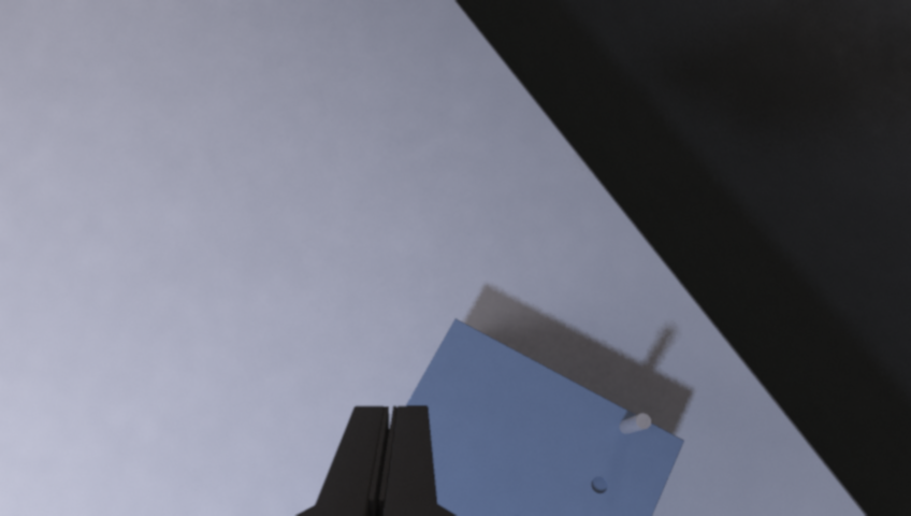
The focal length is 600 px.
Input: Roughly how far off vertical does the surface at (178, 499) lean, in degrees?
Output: 90°
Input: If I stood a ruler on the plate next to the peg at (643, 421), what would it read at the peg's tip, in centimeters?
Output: 4.4 cm
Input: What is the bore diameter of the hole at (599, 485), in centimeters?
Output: 0.9 cm
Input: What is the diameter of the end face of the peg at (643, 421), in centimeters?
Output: 0.7 cm
